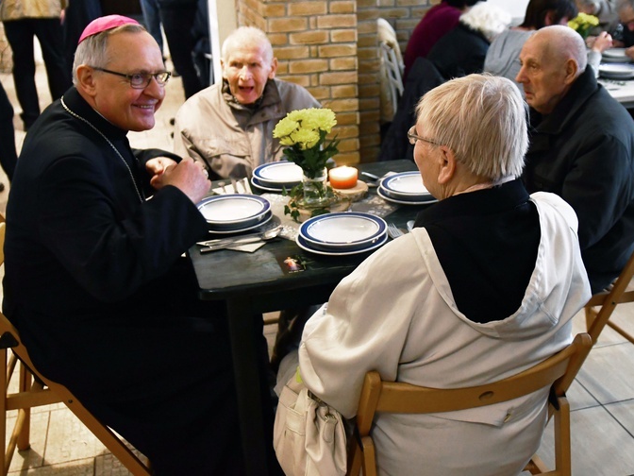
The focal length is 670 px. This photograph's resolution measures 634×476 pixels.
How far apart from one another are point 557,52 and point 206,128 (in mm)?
1346

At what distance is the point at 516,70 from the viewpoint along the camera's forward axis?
3227 millimetres

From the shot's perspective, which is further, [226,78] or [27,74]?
[27,74]

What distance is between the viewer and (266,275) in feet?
5.50

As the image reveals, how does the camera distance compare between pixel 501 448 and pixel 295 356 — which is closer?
pixel 501 448

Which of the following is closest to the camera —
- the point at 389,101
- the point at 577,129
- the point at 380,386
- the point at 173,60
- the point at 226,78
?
the point at 380,386

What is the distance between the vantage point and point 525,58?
230cm

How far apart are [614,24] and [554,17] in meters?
1.38

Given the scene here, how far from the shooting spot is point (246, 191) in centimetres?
230

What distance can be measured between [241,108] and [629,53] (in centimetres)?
253

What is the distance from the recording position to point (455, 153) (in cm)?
138

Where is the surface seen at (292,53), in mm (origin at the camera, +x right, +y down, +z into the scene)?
(-132, -1011, 3683)

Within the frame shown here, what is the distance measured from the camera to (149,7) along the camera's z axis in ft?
20.1

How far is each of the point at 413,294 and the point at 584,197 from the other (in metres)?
1.02

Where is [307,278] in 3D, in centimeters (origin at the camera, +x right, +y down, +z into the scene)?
(-2, 10, 167)

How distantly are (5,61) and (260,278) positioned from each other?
6.90 metres

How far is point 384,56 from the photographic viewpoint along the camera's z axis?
13.6ft

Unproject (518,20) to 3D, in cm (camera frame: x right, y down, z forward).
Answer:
(153, -165, 506)

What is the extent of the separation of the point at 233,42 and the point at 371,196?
0.95m

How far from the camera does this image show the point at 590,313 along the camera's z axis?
99.9 inches

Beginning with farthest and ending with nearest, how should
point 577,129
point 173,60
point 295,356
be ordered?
point 173,60, point 577,129, point 295,356

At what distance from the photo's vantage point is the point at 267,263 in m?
1.75

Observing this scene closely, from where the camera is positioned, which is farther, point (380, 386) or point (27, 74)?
point (27, 74)
